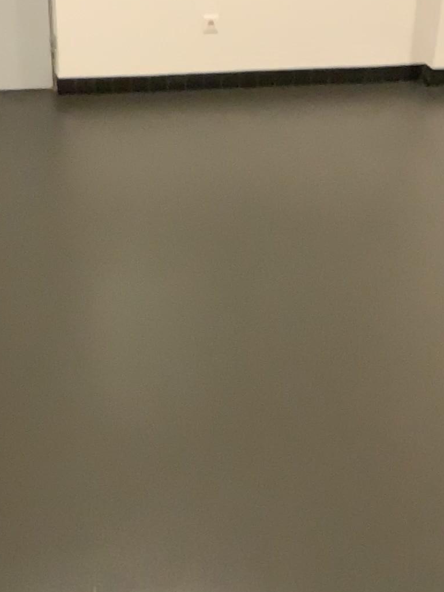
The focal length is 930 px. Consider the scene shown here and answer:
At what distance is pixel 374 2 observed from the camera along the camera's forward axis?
4.86 metres

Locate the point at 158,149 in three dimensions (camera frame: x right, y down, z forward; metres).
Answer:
(-0.27, -0.64, 3.98)

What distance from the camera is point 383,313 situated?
2817mm

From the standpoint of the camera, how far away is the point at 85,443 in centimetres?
223

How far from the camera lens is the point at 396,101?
4.66 meters

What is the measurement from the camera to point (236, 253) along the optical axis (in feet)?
10.3

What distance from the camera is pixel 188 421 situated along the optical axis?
2.32 m

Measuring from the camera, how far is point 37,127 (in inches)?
166

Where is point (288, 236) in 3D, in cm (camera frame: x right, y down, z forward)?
(23, -21, 326)

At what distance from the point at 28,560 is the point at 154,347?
831mm

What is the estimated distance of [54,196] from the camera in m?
3.51

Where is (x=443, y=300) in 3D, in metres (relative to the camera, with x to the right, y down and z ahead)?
(0.67, 0.01, 2.89)

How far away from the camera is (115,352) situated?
258cm
